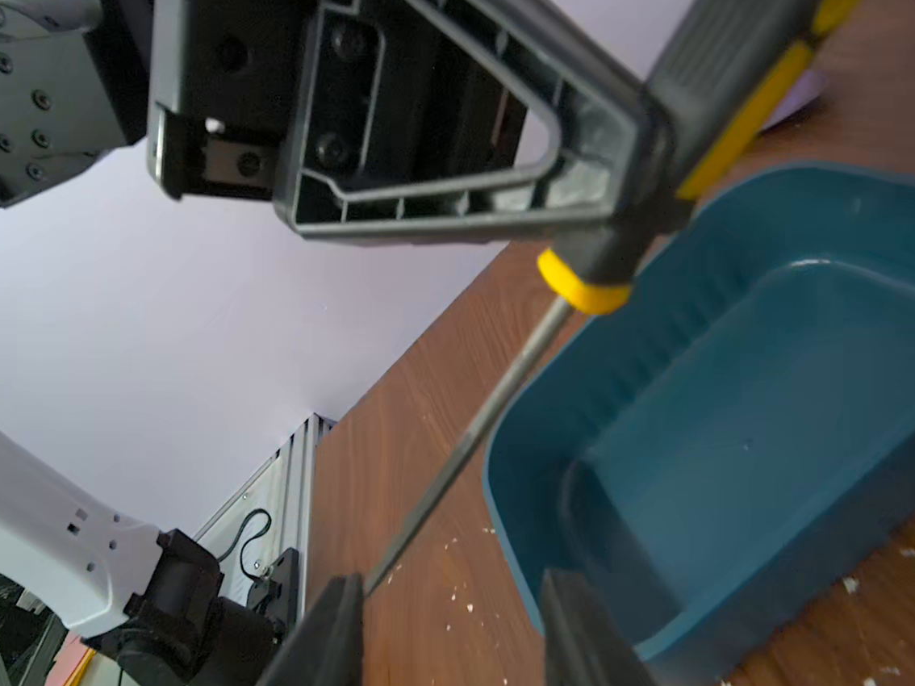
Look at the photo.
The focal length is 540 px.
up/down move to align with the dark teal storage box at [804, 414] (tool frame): Down: 3 inches.
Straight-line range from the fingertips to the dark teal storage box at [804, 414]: 10 inches.
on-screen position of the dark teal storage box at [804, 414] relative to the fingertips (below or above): Above.
